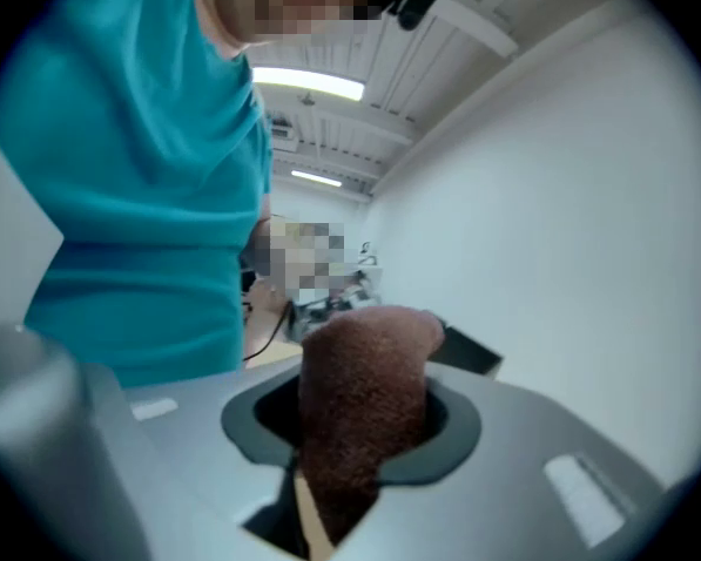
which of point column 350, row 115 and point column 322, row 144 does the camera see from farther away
point column 322, row 144
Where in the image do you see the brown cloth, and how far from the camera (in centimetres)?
column 368, row 364, 6 cm
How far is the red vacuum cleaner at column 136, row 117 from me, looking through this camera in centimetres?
not in this picture
